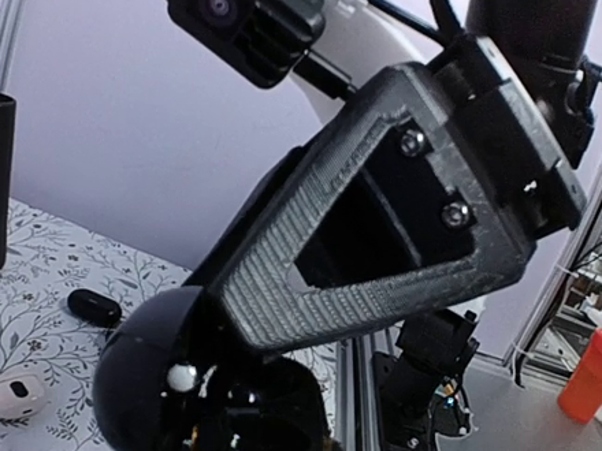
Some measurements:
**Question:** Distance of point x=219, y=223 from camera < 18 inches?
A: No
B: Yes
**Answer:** A

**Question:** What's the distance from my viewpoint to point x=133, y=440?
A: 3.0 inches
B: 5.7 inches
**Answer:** A

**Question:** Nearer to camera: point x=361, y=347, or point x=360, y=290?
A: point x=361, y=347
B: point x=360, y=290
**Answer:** B

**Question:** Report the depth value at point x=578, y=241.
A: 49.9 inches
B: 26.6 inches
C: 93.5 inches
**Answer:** B

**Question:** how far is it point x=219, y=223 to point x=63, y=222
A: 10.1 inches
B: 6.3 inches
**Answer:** A

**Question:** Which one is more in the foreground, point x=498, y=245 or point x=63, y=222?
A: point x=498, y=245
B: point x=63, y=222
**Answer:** A

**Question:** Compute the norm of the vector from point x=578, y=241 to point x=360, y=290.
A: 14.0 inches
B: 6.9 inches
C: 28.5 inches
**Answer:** C

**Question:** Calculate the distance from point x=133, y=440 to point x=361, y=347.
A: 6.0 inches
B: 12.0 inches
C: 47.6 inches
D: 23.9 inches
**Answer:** D

